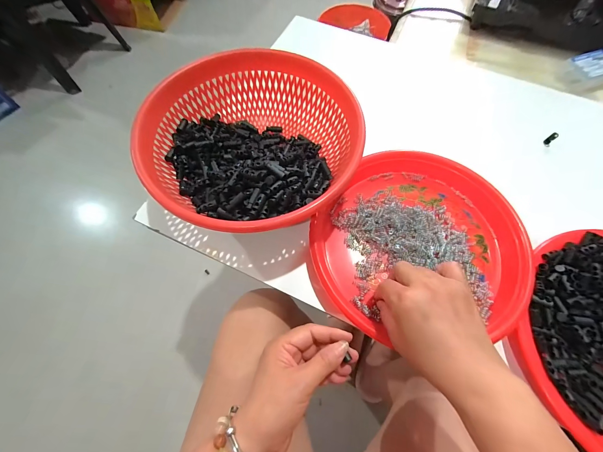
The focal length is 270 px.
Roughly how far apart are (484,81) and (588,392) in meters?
0.523

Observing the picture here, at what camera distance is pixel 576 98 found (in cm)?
48.3

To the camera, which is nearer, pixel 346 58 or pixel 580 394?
pixel 580 394

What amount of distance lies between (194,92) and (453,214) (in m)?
0.388

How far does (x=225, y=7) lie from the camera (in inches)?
74.36

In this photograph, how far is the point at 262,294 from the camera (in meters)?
0.407

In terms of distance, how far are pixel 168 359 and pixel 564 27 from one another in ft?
3.968

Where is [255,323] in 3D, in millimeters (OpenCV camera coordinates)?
(-61, 130, 362)

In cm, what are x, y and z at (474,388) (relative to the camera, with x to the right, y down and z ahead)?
(12.6, 11.9, 19.8)

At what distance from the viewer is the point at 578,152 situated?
20.48 inches

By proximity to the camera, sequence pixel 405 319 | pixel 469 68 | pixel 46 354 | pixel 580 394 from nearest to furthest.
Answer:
pixel 405 319 < pixel 580 394 < pixel 469 68 < pixel 46 354

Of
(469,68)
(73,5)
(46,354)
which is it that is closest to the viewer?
(469,68)

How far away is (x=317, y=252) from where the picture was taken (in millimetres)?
319

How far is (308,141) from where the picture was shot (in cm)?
39.7

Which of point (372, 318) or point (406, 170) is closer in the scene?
point (372, 318)

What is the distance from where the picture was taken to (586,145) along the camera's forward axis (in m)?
0.511

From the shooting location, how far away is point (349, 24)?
3.435 feet

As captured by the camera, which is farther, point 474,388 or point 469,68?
point 469,68

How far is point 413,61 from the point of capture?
55.9 centimetres

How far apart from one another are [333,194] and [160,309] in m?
0.709

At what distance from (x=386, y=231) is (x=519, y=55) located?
52.6 centimetres

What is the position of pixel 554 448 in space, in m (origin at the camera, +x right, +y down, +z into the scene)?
(0.167, 0.148, 0.180)

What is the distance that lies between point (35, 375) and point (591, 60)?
1416mm
